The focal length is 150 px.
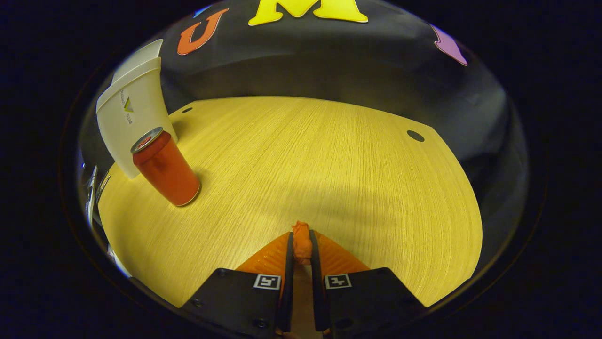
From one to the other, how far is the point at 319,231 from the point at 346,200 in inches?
2.33

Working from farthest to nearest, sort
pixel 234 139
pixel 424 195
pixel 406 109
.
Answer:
pixel 406 109 → pixel 234 139 → pixel 424 195

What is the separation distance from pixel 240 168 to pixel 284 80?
393 mm

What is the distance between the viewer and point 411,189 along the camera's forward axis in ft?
0.640

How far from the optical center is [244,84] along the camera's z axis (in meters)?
0.436

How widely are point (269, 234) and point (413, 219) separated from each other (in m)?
0.192

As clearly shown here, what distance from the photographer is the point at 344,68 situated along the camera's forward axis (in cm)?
32.2

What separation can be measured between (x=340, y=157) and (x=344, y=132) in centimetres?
9.6

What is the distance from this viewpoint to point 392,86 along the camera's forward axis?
12.80 inches

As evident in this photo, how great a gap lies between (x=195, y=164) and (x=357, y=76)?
488 mm

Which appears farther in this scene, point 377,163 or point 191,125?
point 191,125

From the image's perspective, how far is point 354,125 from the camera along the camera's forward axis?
0.329 m

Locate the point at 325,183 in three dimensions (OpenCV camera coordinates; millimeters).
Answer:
(33, 15, 202)

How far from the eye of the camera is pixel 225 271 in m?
0.064

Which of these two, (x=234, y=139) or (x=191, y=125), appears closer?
(x=234, y=139)

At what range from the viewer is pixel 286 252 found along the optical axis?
4.08 inches

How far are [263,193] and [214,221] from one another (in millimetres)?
77

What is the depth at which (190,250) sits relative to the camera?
0.121m

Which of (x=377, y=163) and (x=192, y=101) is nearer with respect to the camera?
(x=377, y=163)

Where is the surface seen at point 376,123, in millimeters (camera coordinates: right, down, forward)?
(202, -155, 348)

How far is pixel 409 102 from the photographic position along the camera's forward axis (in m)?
0.346

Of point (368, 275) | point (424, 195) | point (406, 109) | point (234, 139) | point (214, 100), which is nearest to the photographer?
point (368, 275)

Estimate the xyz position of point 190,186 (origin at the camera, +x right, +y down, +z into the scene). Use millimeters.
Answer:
(-149, 18, 162)
